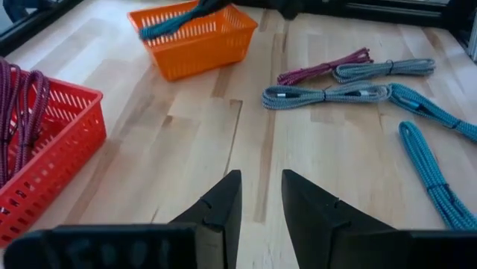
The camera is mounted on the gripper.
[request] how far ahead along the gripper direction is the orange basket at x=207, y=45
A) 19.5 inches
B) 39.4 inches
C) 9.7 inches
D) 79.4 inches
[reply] C
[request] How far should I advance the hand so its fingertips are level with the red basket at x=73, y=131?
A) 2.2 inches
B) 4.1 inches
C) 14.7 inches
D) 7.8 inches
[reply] B
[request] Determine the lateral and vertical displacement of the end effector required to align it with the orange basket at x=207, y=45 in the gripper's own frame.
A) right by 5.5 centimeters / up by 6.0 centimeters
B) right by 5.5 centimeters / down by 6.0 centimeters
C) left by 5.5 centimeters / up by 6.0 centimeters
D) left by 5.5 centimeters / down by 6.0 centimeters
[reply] C
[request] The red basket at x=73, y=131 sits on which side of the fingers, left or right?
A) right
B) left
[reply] B
